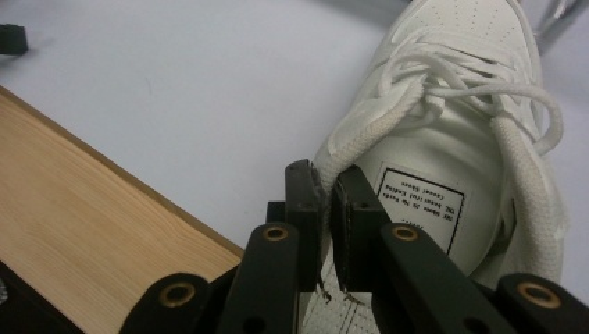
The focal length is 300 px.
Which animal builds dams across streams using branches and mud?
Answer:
The beaver
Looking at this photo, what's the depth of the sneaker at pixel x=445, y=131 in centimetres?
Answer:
11.2 cm
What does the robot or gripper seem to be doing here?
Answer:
It seems to be grasping a shoe by its side edge, perhaps to move it.
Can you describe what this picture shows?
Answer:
A dark two-fingered gripper is pinching the edge of a lace-up shoe on a pale surface, with a light wooden piece to the left.
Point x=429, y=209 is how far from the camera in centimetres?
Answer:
11.2 cm
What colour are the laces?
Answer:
The laces are white.
